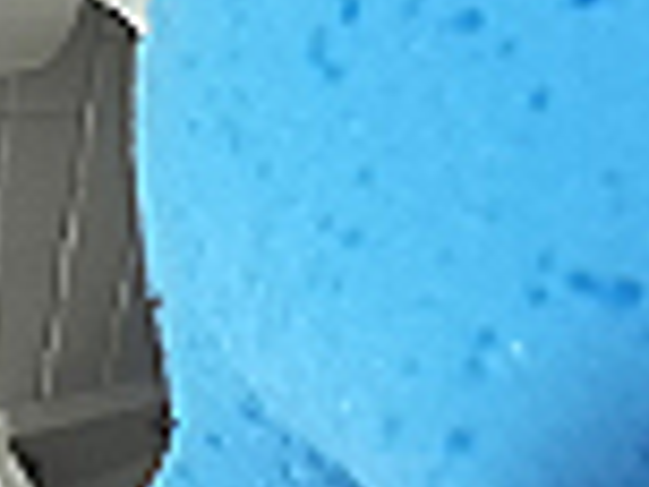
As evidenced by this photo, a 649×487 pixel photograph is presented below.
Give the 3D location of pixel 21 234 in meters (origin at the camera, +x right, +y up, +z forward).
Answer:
(-0.310, 0.009, 0.771)

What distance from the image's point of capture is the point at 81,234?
0.82 m

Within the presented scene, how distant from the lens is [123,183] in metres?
0.82

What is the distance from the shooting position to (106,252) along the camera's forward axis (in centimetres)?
85.9

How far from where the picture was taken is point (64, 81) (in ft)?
2.30

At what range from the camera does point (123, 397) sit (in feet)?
3.30

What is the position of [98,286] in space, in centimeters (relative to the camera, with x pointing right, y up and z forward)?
(-26.4, -4.9, 88.2)

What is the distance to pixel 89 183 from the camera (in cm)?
78.8

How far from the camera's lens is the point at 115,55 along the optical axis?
72.0 centimetres

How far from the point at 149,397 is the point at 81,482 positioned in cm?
13.8

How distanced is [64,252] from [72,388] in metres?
0.22

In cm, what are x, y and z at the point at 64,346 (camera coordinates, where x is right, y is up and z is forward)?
(-30.9, -12.1, 90.2)

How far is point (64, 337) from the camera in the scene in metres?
0.89

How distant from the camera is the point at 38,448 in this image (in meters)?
0.92
